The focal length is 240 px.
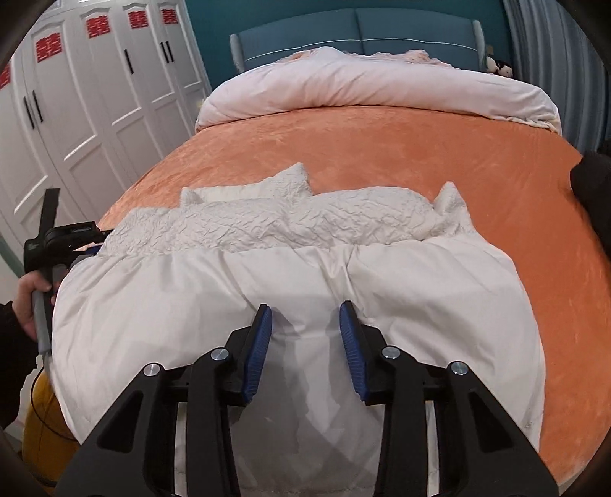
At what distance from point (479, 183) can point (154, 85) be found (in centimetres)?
195.7

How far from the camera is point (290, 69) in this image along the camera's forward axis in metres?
0.742

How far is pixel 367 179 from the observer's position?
0.357 meters

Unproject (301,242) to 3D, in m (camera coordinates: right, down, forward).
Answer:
(-0.004, -0.006, 0.183)

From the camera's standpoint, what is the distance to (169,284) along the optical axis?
15.3 cm

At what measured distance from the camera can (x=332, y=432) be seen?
93 millimetres

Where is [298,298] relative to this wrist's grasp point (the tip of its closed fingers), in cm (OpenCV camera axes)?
(-0.6, -0.7, 1.6)

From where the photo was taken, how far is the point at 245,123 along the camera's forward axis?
2.773ft

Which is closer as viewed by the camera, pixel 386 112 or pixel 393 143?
pixel 393 143

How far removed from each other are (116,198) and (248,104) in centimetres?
95.4

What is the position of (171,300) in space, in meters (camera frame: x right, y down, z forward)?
(-0.093, 0.034, 0.141)

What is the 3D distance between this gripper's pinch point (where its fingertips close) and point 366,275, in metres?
0.047

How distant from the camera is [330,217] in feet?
0.600

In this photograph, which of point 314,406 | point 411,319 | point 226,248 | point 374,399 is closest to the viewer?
point 374,399

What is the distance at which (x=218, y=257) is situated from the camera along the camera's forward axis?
17.4cm

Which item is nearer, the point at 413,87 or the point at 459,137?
the point at 459,137

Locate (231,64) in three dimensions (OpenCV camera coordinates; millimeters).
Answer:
(-651, -1623, 1496)

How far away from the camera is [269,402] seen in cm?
10.5

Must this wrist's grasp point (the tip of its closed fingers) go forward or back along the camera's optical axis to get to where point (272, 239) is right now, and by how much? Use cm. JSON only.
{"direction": "forward", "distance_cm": 5.6}

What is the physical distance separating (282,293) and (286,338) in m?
0.029

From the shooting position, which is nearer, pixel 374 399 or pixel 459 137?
pixel 374 399

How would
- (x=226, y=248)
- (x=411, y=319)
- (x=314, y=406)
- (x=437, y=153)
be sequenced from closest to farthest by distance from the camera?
1. (x=314, y=406)
2. (x=411, y=319)
3. (x=226, y=248)
4. (x=437, y=153)

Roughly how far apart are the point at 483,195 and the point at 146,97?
189.5cm

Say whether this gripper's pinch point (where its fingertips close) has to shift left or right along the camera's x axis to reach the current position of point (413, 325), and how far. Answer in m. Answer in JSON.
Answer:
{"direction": "right", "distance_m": 0.062}

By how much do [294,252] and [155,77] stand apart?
1938 millimetres

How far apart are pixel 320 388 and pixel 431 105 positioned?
0.888 m

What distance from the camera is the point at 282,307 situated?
0.468 ft
